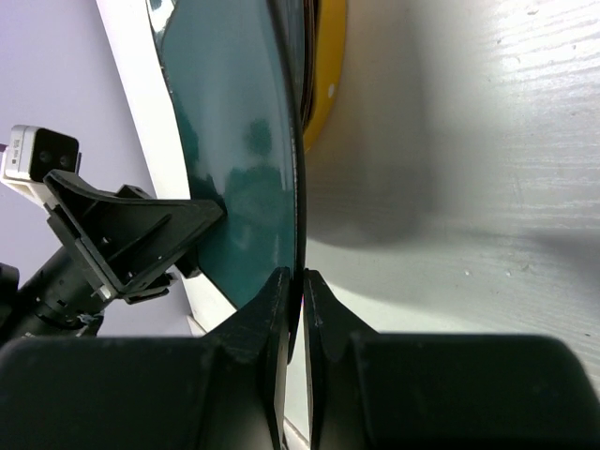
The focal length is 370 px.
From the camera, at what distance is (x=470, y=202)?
14.8cm

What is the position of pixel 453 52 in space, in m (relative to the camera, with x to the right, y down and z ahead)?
(0.058, -0.063, 0.135)

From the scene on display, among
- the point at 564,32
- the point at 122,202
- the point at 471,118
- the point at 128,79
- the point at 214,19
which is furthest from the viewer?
the point at 128,79

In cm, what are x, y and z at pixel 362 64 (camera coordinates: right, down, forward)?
(3.1, -7.5, 17.3)

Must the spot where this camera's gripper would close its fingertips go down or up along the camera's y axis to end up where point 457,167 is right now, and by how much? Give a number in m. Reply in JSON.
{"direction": "up", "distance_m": 0.043}

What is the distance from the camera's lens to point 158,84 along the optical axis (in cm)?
44.8

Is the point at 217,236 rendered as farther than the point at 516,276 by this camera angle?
Yes

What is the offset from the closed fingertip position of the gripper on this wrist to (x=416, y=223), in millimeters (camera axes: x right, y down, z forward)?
(57, -21, 27)

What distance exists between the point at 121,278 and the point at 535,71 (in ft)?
0.763

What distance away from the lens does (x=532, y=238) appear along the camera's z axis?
132mm

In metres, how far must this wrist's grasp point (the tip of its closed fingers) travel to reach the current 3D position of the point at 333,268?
0.104

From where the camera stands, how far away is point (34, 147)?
0.878 feet

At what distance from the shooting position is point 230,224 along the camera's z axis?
225mm

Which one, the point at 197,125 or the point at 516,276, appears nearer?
the point at 516,276

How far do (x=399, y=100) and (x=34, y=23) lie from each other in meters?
0.675

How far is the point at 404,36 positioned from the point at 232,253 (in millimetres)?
148

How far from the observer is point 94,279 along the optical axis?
0.783 ft

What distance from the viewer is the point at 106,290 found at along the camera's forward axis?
23.3 cm

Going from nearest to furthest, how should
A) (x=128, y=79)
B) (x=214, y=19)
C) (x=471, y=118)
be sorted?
1. (x=471, y=118)
2. (x=214, y=19)
3. (x=128, y=79)

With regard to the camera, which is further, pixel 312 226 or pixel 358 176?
pixel 312 226

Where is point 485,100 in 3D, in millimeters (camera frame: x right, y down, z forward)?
(67, -44, 131)

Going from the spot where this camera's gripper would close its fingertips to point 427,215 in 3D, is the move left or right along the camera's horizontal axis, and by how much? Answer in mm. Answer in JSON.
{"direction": "right", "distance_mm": 60}

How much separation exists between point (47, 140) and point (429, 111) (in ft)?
0.905

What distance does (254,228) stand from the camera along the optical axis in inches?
7.76

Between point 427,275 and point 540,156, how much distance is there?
0.077m

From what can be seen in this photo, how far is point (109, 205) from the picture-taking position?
24.3cm

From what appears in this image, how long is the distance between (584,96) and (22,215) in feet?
2.400
